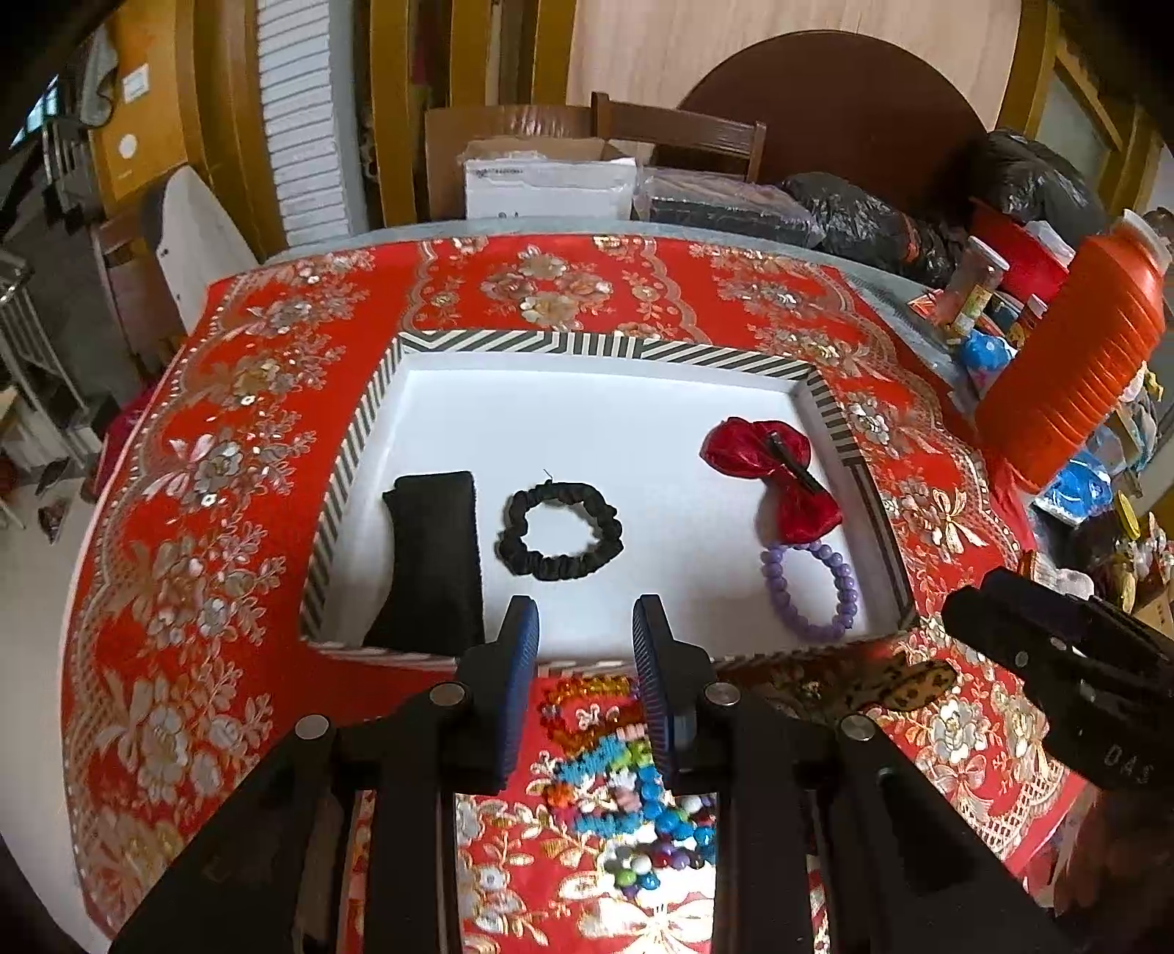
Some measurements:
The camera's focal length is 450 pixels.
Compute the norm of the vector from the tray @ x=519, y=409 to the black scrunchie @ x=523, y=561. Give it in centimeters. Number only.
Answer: 12.0
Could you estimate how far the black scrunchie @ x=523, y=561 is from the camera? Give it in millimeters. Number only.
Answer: 234
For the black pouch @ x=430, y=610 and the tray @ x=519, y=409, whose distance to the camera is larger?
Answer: tray
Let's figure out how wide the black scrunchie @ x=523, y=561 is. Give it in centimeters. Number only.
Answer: 6.4
